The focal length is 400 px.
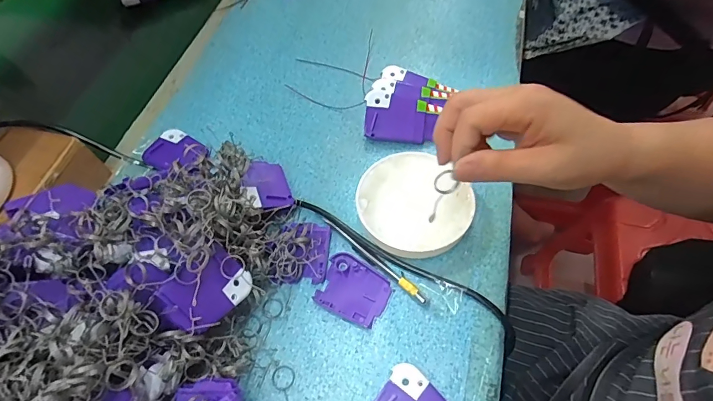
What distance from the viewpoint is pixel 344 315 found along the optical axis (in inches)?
13.30

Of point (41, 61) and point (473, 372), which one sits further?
point (41, 61)

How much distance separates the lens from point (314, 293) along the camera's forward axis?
35.3cm

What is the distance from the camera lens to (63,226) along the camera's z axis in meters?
0.314

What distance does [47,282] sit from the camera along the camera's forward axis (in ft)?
0.909

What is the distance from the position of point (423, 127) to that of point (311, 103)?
14.0cm

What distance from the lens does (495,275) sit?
1.151 ft

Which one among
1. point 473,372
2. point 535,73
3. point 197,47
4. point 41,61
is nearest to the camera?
point 473,372

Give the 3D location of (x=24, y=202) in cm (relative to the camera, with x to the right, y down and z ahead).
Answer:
(-28.9, 0.2, 34.5)

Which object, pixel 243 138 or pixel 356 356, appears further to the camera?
pixel 243 138

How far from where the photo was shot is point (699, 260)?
575 millimetres

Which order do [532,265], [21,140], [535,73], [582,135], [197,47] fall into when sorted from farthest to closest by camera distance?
[532,265]
[535,73]
[197,47]
[21,140]
[582,135]

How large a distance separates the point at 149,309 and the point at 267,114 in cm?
26.3

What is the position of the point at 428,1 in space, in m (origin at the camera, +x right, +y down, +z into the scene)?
(0.103, -0.283, 0.567)

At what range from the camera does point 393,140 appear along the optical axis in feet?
1.412

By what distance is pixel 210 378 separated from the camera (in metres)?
0.290

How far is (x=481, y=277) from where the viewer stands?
0.350 meters

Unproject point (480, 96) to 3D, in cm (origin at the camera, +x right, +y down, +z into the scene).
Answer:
(8.5, -7.2, 27.2)

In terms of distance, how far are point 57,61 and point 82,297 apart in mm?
821

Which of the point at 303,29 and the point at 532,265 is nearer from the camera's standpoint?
the point at 303,29

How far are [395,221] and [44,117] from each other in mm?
995

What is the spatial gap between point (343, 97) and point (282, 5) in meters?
0.214

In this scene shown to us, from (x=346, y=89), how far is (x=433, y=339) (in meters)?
0.303
